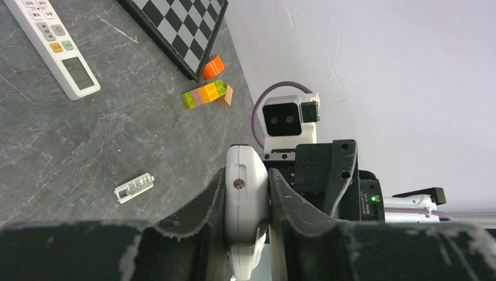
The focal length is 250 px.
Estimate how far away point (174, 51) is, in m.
0.46
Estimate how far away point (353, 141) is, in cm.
23.8
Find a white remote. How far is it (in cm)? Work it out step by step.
Pixel: (35, 14)
Endpoints: (39, 53), (68, 34)
Size in the image = √((68 − 39)² + (53 − 34)²) = 35 px
Actual size ≈ 3.9 cm
Depth = focal length × actual size ÷ size in the image = 250 × 3.9 ÷ 35 = 27.9 cm
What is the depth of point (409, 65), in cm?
61.5
